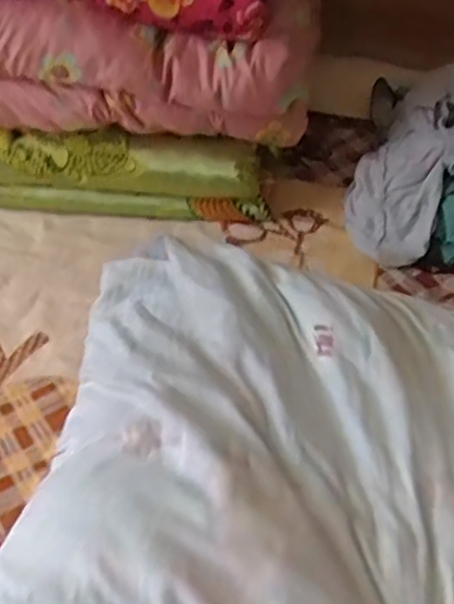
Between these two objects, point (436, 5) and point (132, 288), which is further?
point (436, 5)

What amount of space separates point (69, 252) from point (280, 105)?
1.129 ft

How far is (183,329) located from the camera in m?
0.669

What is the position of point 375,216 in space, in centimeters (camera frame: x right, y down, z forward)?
(20.4, -11.7, 95.4)

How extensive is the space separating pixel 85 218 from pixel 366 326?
0.497 meters

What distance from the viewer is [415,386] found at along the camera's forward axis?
25.31 inches

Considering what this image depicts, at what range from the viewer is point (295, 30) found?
3.176ft

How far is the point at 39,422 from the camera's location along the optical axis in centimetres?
80.1

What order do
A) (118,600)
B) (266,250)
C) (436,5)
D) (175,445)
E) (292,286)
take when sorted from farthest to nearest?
1. (436,5)
2. (266,250)
3. (292,286)
4. (175,445)
5. (118,600)

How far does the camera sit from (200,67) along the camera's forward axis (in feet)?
2.751

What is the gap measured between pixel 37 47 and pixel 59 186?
0.194 meters

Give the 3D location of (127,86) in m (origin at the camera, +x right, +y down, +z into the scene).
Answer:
(-0.119, -0.256, 0.852)

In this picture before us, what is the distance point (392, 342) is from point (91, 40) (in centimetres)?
48.4

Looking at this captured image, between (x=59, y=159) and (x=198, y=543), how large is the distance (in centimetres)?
59.5

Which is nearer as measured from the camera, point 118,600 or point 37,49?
point 118,600

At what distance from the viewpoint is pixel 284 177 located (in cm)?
107.4

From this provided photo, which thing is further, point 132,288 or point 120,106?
point 120,106

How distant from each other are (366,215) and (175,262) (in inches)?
14.32

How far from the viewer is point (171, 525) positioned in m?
0.513

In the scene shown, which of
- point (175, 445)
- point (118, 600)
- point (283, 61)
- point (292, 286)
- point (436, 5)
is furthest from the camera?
point (436, 5)

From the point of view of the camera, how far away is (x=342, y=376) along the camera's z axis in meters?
0.635

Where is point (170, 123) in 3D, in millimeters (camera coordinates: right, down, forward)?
(-71, -226, 901)

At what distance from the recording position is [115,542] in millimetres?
506
